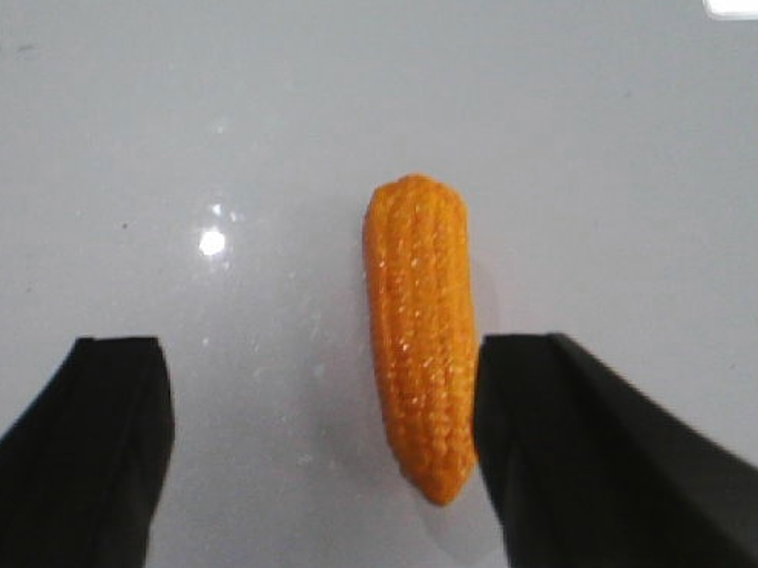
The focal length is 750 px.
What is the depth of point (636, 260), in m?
0.344
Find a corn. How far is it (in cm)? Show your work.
Position in the image: (416, 241)
Endpoints: (410, 175), (437, 504)
Size in pixels = sqrt((437 - 410)**2 + (504 - 175)**2) = 330 px
True size ~ 13.3 cm
Distance from the camera = focal length * true size / size in pixels = 750 * 13.3 / 330 = 30.2 cm
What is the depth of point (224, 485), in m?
0.309
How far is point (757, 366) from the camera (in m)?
0.313
